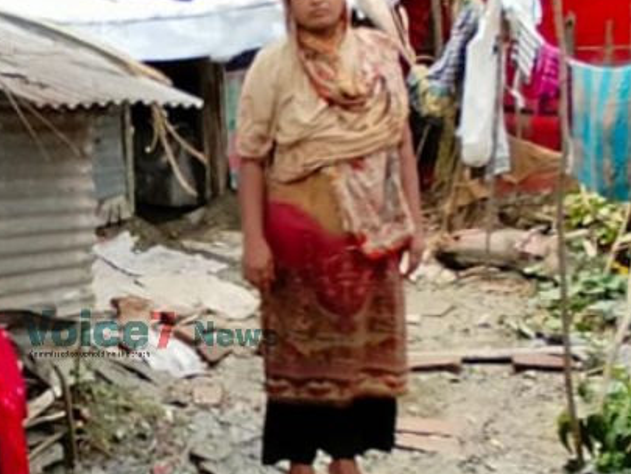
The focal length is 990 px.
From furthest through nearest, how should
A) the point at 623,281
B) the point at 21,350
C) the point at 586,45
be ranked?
1. the point at 586,45
2. the point at 623,281
3. the point at 21,350

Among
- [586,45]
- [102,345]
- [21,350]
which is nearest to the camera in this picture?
[21,350]

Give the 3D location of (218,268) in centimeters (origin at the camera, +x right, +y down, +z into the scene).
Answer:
(-87, 28, 866)

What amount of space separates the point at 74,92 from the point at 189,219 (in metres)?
6.16

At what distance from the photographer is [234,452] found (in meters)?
5.08

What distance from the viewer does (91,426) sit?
5.02 metres

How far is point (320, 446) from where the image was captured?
404cm

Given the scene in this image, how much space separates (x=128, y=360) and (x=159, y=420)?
758 millimetres

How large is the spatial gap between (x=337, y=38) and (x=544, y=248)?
524 centimetres

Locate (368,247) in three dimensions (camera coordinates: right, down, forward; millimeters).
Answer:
(177, 39, 3719)

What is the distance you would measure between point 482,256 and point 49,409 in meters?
4.82

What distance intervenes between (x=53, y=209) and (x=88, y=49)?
85 cm

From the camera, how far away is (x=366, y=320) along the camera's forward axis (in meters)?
3.85

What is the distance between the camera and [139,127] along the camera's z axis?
1081 cm

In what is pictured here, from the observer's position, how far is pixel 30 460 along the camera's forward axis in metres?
4.45

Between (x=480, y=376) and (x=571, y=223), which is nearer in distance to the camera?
(x=480, y=376)

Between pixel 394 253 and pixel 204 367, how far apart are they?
2.85 metres

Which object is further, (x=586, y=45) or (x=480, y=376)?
(x=586, y=45)

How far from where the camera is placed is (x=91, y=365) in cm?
563

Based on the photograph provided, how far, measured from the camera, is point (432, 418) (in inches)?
223

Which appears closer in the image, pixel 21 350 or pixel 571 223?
pixel 21 350

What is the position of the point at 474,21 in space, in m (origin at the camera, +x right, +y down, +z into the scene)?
(1.31, -1.85, 8.94)

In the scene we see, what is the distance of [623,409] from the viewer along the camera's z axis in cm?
446
